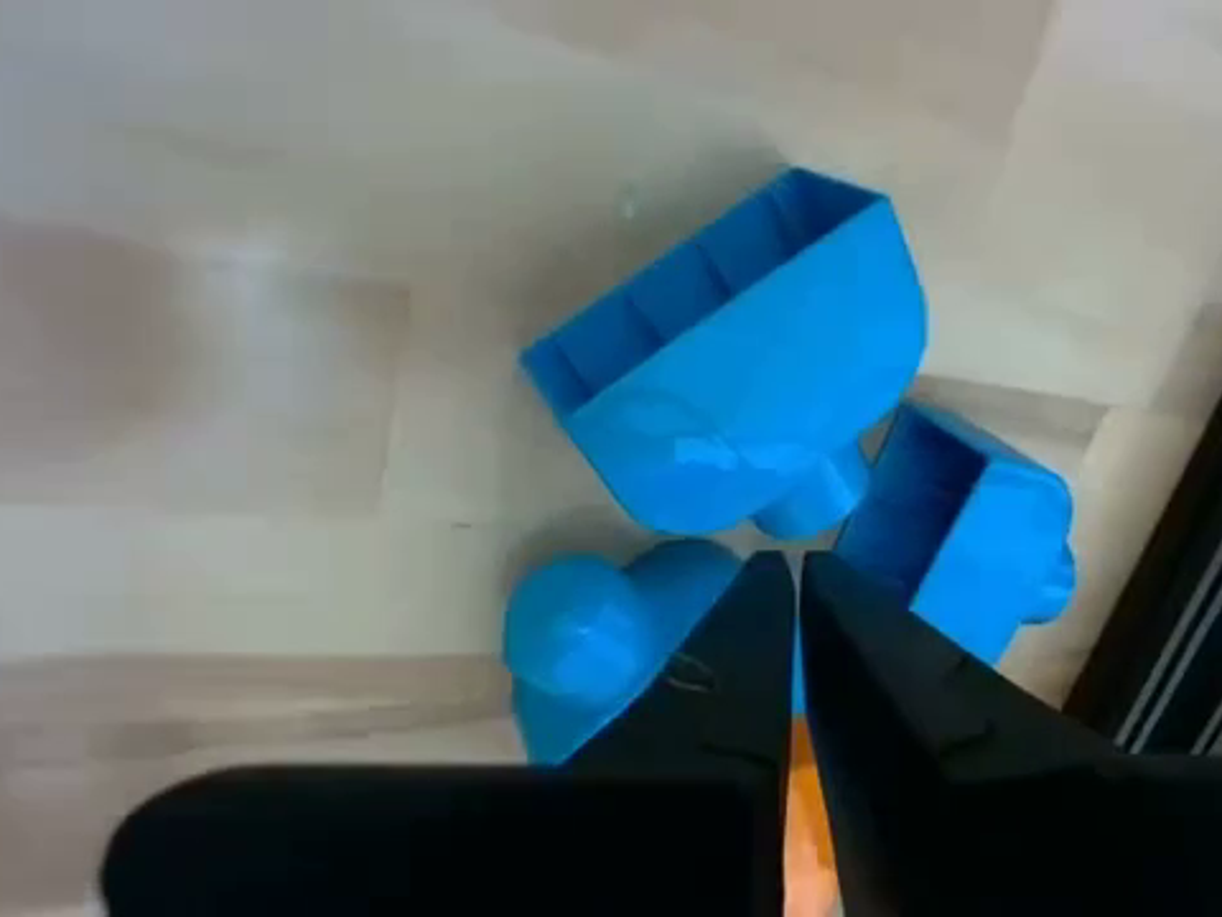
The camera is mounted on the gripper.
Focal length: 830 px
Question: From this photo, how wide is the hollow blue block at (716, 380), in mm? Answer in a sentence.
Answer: The hollow blue block at (716, 380) is roughly 63 mm across.

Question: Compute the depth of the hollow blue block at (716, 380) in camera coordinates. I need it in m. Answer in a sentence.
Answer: The camera sees the hollow blue block at (716, 380) at a depth of 0.134 m.

